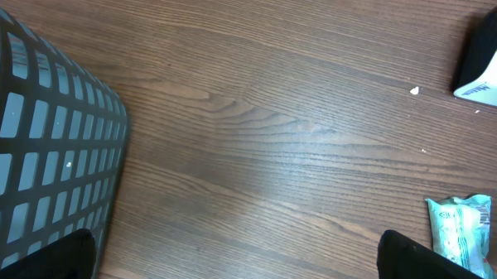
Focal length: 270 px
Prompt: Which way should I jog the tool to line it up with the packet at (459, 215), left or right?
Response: right

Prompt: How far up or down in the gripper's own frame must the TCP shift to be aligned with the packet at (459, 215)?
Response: down by 166 mm

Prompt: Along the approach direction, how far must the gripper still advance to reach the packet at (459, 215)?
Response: ~214 mm

